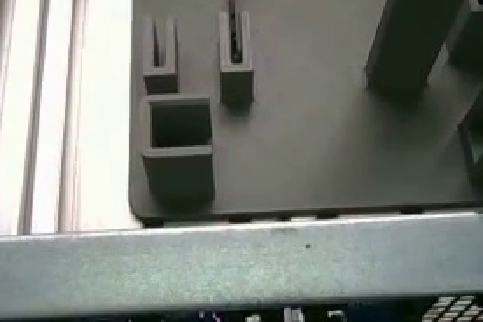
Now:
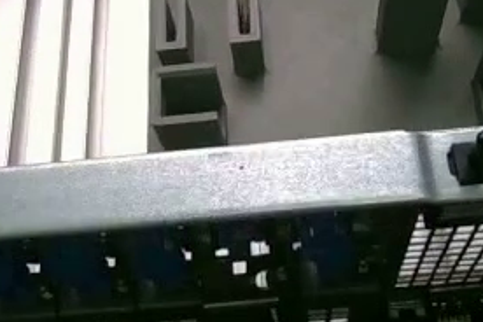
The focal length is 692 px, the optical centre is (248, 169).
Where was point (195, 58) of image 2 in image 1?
[181, 84]
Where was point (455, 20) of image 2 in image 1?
[444, 60]
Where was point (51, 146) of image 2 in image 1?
[23, 169]
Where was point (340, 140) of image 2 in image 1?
[410, 220]
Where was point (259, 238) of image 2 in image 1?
[296, 307]
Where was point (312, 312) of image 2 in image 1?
out of view
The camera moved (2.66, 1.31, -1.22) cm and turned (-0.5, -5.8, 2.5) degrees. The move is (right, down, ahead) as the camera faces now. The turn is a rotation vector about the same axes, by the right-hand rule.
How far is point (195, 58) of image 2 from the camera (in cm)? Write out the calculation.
Same point in image 1: (181, 84)
Lens distortion: small
Without the rotation = (181, 84) rotated by (0.5, 5.8, -2.5) degrees = (247, 80)
Parallax in x = 247 - 195 = 52 px
Pixels from centre = 247 - 248 = -1 px
Depth = (focal length * move right - pixels from centre * move ahead) / parallax = (692 * 2.66 - (-1) * (-1.22)) / 52 = (1840.72 - 1.22) / 52 = 1839.5 / 52 = 35.4 cm
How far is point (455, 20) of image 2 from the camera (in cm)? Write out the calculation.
Same point in image 1: (444, 60)
Lens distortion: small
Without the rotation = (444, 60) rotated by (0.5, 5.8, -2.5) degrees = (517, 40)
Parallax in x = 517 - 455 = 62 px
Pixels from centre = 517 - 248 = 269 px
Depth = (focal length * move right - pixels from centre * move ahead) / parallax = (692 * 2.66 - 269 * (-1.22)) / 62 = (1840.72 - (-328.18)) / 62 = 2168.9 / 62 = 35.0 cm
